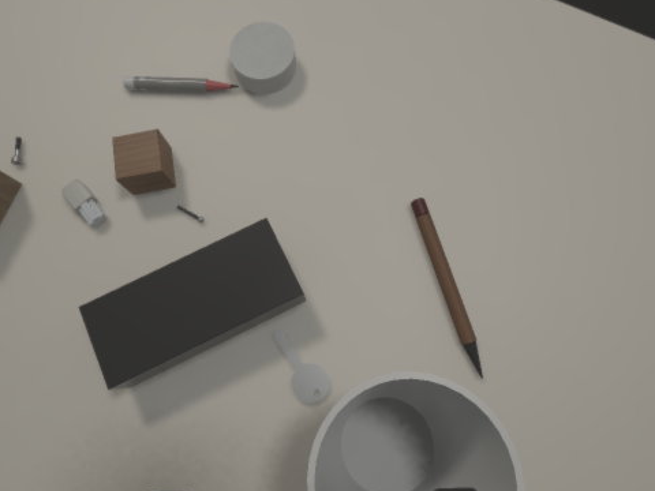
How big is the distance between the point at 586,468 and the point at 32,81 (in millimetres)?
467

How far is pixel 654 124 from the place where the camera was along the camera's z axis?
1.192 ft

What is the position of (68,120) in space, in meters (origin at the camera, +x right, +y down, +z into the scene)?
(-0.195, -0.094, 0.366)

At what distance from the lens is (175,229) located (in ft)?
1.14

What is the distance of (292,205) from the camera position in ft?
1.15

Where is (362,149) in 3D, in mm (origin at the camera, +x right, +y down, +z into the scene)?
(25, -69, 360)

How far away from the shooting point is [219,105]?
0.37 m

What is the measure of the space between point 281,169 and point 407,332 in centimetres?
14.2

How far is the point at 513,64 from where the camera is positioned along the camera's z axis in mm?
375

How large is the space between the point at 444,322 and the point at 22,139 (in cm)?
33.2

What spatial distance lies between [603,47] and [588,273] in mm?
174

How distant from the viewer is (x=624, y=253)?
1.122 ft

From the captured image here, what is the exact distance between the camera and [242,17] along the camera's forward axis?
1.268ft

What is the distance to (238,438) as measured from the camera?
1.032ft
